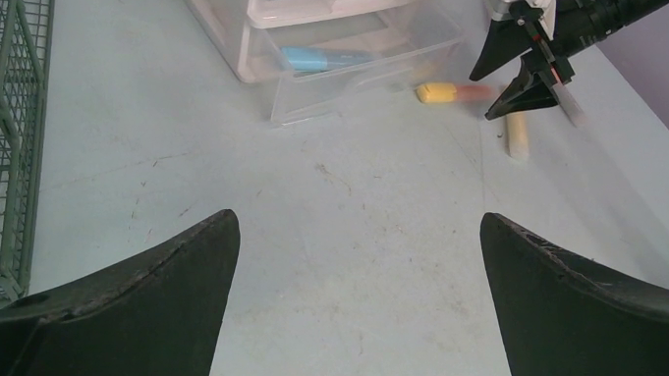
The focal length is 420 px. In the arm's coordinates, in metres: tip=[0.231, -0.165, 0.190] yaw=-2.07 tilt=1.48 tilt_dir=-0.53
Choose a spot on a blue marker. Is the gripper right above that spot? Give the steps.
Blue marker: at (311, 59)
Spot straight below the gripper: (263, 339)
Error right in the picture ≈ 0.008 m
Error up in the picture ≈ 0.254 m
Picture right, in the arm's axes = (cos(yaw), sin(yaw)) = (cos(-2.07), sin(-2.07)) = (-0.479, -0.878)
Picture up, in the arm's axes = (-sin(yaw), cos(yaw)) = (0.878, -0.479)
Move = error right × picture right + error up × picture up = 0.008 × (-0.479, -0.878) + 0.254 × (0.878, -0.479) = (0.219, -0.129) m
Goal = tip + move = (0.231, -0.165) + (0.219, -0.129) = (0.450, -0.294) m
Distance to move = √(0.219² + (-0.129)²) = 0.254 m
Lined up (within 0.02 m)? 0.254 ≥ 0.02, so no
